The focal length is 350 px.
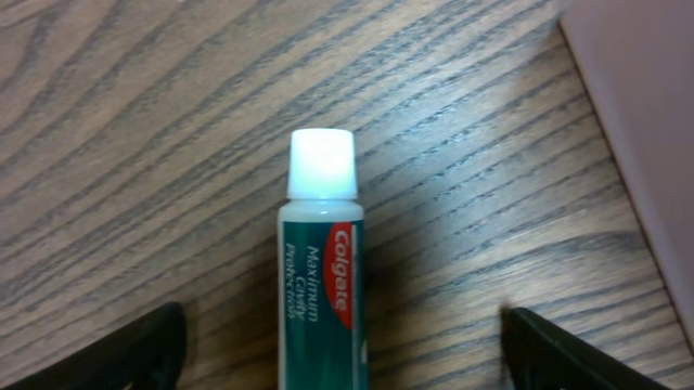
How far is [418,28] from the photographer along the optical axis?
10.3cm

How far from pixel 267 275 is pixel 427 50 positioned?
3.19 inches

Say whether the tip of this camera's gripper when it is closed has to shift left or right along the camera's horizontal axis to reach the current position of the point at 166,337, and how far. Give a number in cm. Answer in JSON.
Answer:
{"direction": "left", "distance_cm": 4.3}

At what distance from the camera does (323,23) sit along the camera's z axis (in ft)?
0.345

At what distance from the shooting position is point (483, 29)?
102 millimetres

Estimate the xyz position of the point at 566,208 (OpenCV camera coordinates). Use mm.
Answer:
(61, 3, 98)

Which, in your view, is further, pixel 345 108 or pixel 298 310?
pixel 345 108

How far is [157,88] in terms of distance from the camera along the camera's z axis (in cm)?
10.8

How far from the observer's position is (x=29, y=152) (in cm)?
11.0

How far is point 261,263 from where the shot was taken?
10.3 cm

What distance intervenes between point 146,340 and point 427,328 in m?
0.070

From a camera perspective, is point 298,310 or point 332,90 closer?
point 298,310

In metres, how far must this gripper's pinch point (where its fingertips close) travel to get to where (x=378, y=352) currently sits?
0.015

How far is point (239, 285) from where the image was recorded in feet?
0.339

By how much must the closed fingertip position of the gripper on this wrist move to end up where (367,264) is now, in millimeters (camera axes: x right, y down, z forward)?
(6, -14, 6)

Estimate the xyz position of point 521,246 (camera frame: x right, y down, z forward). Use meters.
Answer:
(0.048, 0.014, 0.098)

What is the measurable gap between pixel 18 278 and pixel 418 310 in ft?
0.402

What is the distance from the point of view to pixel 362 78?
0.104 metres

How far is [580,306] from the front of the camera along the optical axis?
9.6cm

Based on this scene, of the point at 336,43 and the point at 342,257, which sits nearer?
the point at 342,257

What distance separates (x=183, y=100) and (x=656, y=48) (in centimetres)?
13.7

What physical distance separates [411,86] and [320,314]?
68 millimetres

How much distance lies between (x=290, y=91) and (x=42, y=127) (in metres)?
0.080

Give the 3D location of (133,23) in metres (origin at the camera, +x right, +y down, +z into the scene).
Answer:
(-0.068, -0.055, 0.110)
